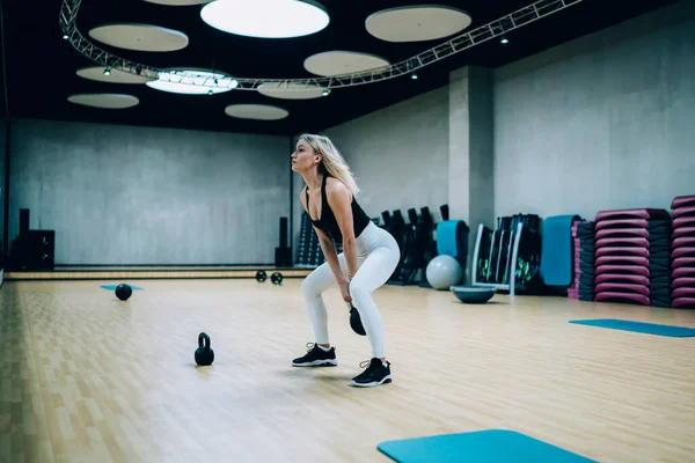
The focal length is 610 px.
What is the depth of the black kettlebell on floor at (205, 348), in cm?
336.3
